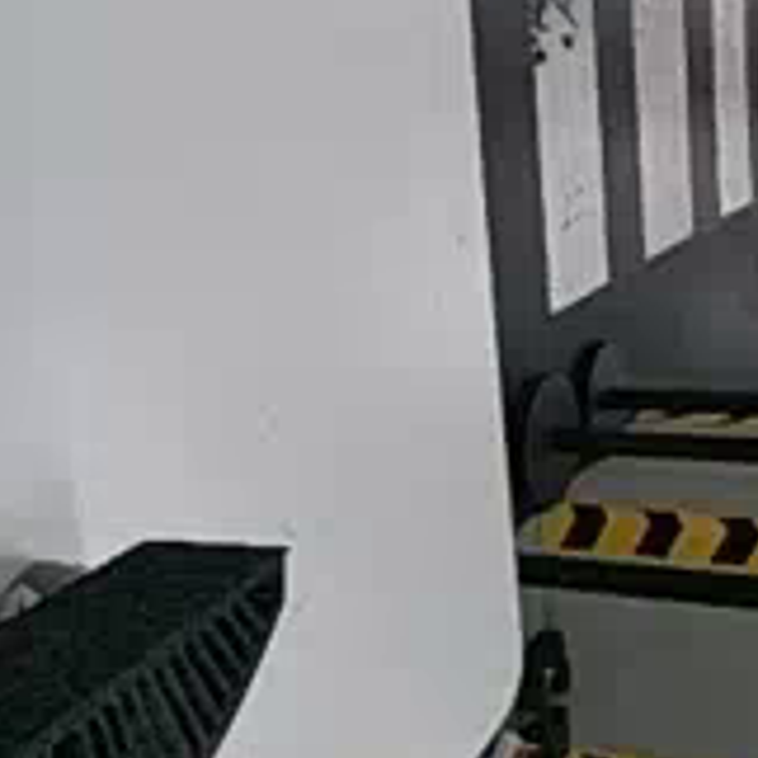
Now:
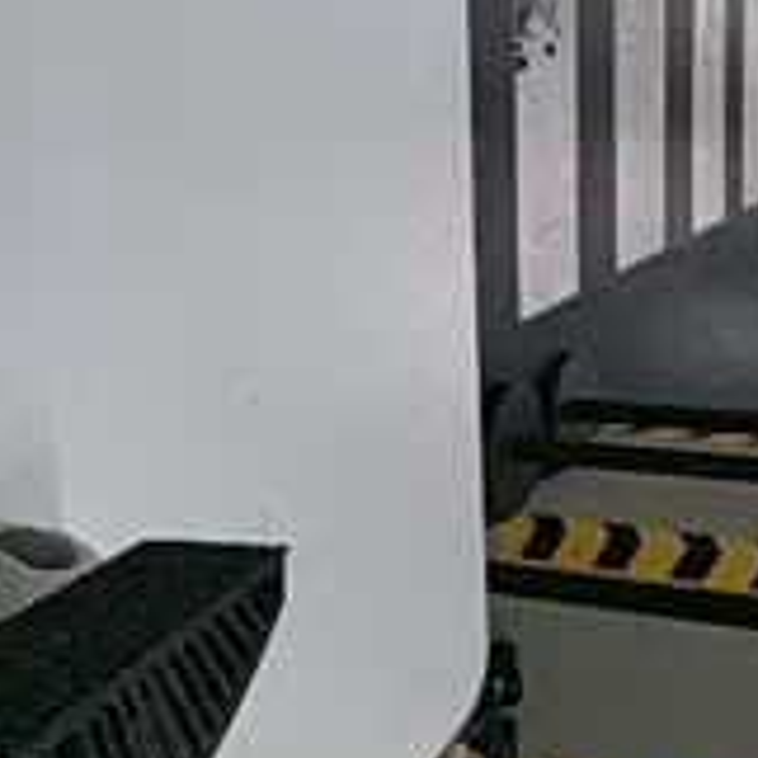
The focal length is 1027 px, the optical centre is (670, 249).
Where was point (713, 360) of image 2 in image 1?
[747, 343]
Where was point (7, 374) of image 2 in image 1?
[18, 405]
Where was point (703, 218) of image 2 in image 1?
[731, 201]
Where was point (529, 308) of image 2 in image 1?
[560, 300]
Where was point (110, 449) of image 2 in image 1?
[127, 472]
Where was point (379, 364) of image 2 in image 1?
[395, 372]
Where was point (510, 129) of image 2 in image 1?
[530, 122]
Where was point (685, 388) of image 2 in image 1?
[719, 372]
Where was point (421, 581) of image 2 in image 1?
[449, 584]
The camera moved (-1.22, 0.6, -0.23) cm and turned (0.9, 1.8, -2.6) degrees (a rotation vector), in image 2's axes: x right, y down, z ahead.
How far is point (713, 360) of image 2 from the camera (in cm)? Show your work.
In image 1: (747, 343)
Lens distortion: small
With the camera's turn undone = (747, 343) rotated by (-0.9, -1.8, 2.6) degrees = (710, 362)
Shift in x = 710 − 713 = -3 px, too small to triangulate
Depth by eye ≈ 460.1 cm
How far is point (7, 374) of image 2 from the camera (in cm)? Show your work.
In image 1: (18, 405)
Lens distortion: too large to triangulate
Depth by eye ≈ 33.0 cm
